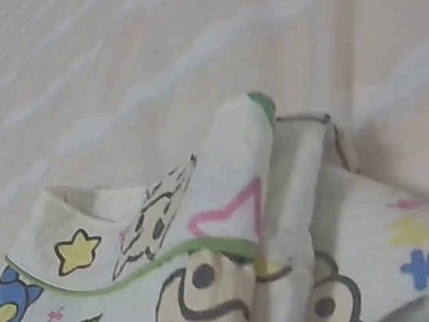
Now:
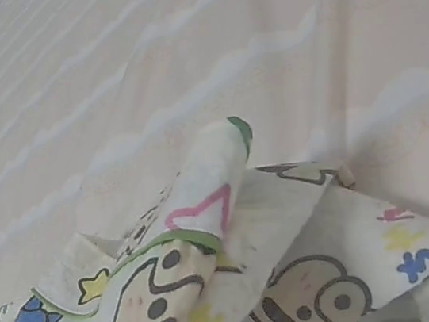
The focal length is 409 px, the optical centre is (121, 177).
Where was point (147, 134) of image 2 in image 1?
[120, 114]
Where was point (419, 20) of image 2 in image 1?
out of view
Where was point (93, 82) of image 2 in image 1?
[68, 59]
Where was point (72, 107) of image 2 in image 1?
[45, 86]
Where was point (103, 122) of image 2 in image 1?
[75, 102]
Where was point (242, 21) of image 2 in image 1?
out of view
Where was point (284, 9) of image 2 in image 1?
out of view
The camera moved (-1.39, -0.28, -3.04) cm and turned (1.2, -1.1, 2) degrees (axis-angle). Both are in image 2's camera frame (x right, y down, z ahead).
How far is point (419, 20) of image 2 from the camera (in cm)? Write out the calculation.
In image 1: out of view, so can't triangulate
Depth ≈ 14.3 cm
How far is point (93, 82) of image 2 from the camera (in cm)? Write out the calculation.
In image 1: (68, 59)
Lens distortion: small
With the camera's turn undone = (68, 59) rotated by (-1.2, 1.1, -2) degrees = (72, 70)
Shift in x = 72 - 93 = -21 px
Pixels from centre = 72 - 121 = -49 px
Depth = (focal length × move right - pixels from centre × move ahead) / shift = (409 × (-1.39) - (-49) × (-3.04)) / (-21) = (-568.51 - 148.96) / (-21) = -717.47 / (-21) = 34.2 cm
